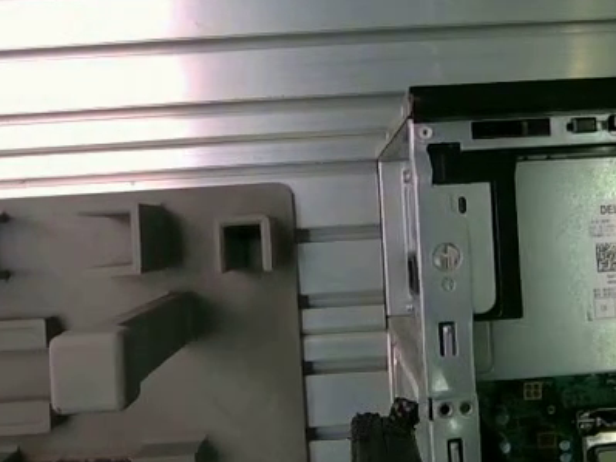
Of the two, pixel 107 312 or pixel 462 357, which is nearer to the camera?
pixel 462 357

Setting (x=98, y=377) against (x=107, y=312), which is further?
(x=107, y=312)

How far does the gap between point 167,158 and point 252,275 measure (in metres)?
0.088

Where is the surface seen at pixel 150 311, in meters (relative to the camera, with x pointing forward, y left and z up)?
(0.298, 0.075, -0.038)

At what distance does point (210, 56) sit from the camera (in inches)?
14.63

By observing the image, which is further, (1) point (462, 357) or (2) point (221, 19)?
(2) point (221, 19)

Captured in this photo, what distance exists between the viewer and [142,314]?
0.284 meters

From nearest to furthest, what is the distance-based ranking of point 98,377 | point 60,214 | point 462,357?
point 462,357
point 98,377
point 60,214

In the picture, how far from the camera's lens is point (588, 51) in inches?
14.18

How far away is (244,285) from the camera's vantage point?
0.368m

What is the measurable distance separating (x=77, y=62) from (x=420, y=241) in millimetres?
273

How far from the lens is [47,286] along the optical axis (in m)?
0.371

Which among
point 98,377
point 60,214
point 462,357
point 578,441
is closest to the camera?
point 462,357

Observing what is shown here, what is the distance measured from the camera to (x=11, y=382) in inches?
14.64

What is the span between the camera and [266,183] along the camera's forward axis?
0.367 metres

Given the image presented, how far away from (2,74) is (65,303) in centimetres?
14.5

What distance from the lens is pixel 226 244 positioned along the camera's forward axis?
33.3 centimetres

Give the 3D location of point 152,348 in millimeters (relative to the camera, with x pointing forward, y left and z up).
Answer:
(289, 71, -54)

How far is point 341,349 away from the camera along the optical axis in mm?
371

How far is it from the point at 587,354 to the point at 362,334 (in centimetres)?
17.4

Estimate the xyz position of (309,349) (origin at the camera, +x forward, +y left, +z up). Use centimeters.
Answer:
(37.2, -0.1, -7.1)

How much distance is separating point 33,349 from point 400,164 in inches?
9.52

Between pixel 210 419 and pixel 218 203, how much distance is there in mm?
128
